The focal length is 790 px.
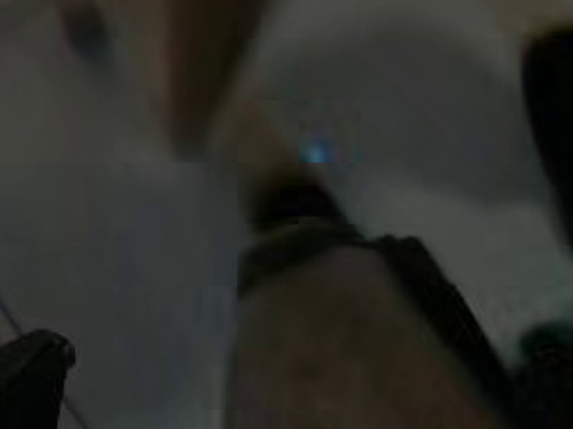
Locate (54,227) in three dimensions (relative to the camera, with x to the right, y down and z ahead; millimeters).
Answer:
(-190, 11, 636)

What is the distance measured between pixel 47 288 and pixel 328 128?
0.265 meters

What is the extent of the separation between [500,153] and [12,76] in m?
0.394

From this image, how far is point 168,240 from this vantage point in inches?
25.29

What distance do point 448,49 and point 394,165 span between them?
99mm

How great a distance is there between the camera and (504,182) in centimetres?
64.8

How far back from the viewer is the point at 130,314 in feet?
2.129

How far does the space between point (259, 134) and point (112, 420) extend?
0.890ft

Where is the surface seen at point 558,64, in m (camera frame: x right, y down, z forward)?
(0.207, -0.113, 0.619)

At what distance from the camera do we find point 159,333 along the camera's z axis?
652mm

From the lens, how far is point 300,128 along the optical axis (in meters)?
0.629

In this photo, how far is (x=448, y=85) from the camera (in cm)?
63.5

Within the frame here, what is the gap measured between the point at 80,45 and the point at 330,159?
21.7 centimetres

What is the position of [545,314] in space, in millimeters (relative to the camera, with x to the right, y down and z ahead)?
(213, 83, 661)

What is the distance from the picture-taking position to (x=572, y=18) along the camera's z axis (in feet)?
2.085

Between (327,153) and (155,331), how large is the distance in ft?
0.668

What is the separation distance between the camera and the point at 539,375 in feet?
0.349

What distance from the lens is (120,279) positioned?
64.5 centimetres
